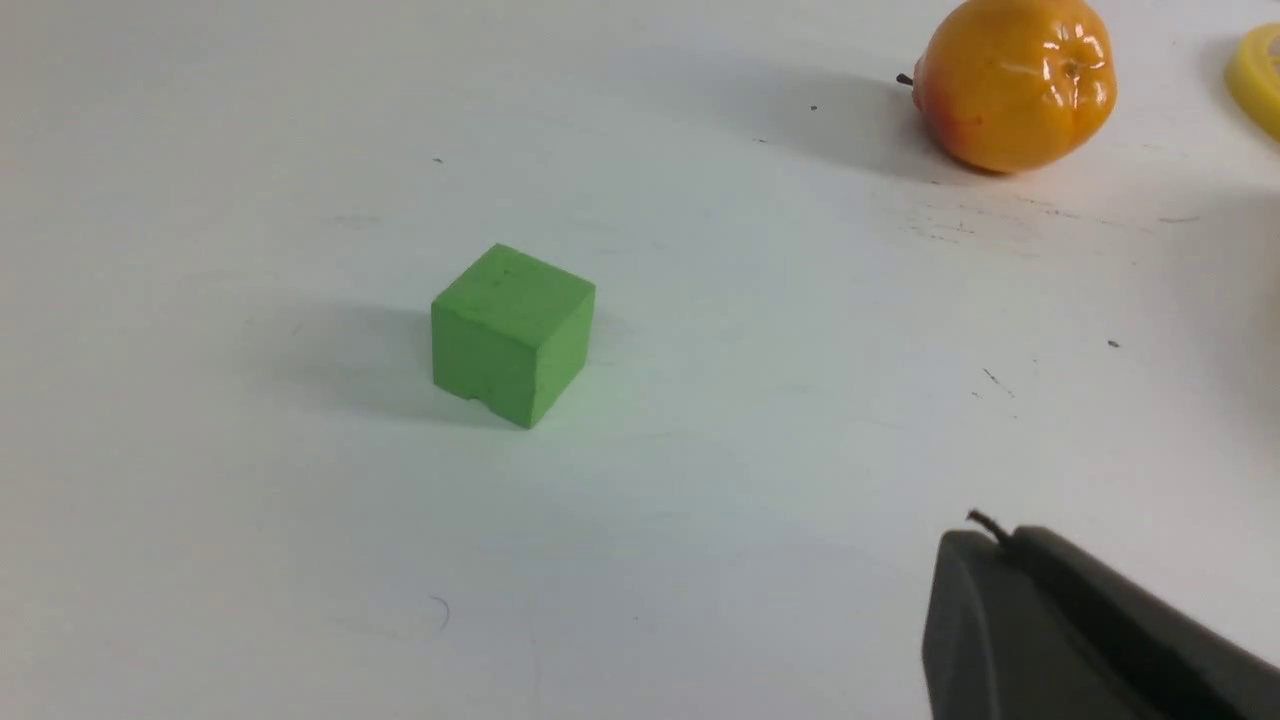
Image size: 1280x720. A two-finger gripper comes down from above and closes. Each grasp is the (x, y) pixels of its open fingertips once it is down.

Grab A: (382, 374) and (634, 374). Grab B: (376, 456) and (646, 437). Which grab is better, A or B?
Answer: A

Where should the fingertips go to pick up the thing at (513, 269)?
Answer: [[394, 317], [632, 406]]

